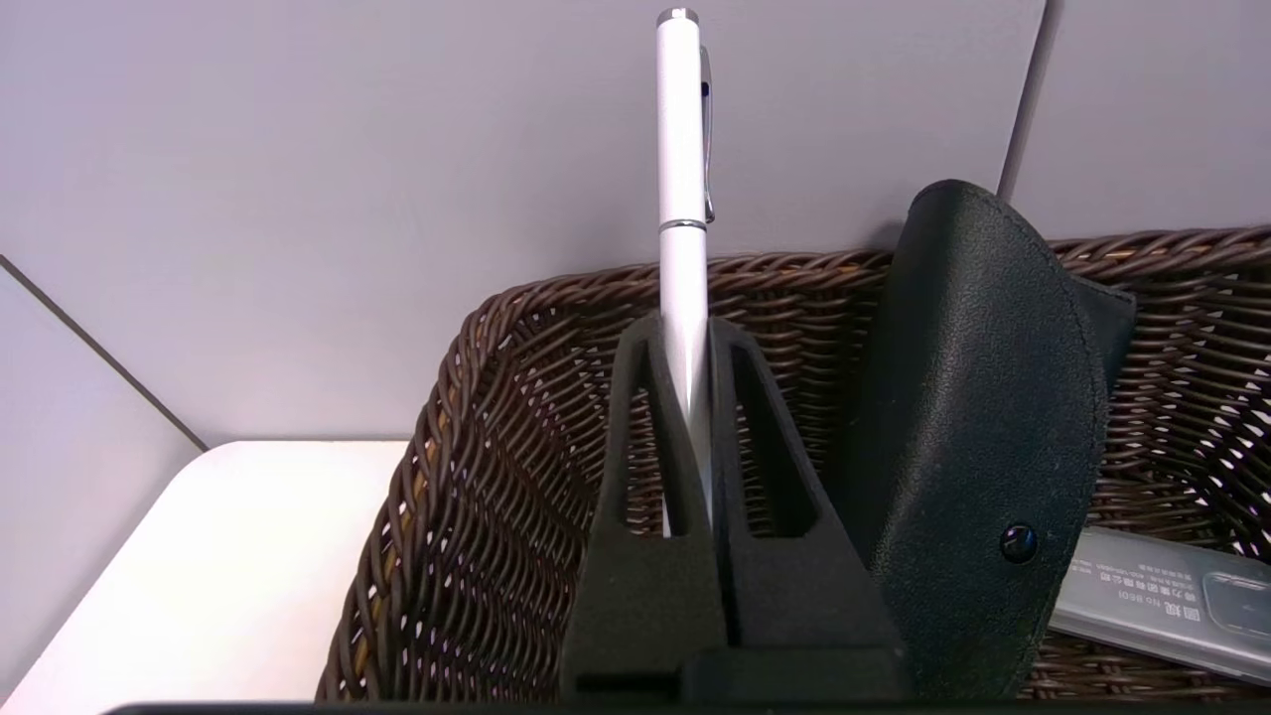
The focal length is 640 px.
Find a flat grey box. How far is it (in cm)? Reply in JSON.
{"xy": [1163, 595], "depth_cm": 19.8}
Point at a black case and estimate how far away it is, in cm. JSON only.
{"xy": [979, 426], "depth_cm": 16.7}
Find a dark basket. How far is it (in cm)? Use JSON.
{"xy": [478, 416], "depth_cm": 20.8}
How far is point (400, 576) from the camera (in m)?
0.164
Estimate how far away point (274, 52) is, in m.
0.194
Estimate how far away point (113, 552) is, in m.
0.322
